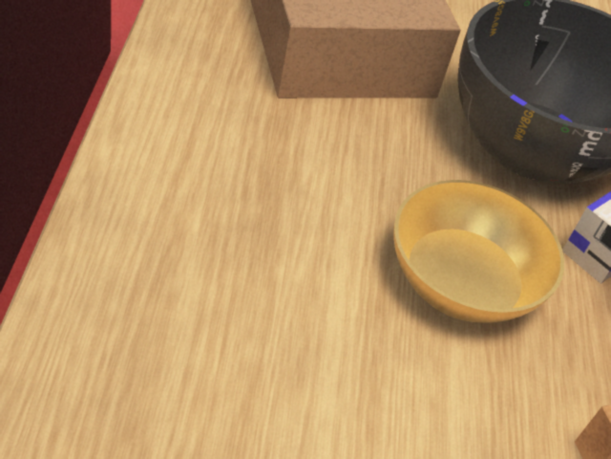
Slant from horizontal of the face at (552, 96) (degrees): 47°
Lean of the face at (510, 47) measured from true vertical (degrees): 19°
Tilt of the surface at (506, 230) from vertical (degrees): 32°
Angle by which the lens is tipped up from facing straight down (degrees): 43°
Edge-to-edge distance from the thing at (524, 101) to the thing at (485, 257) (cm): 3 cm
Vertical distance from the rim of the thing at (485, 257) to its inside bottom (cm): 3 cm
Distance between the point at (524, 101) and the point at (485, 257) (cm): 10 cm
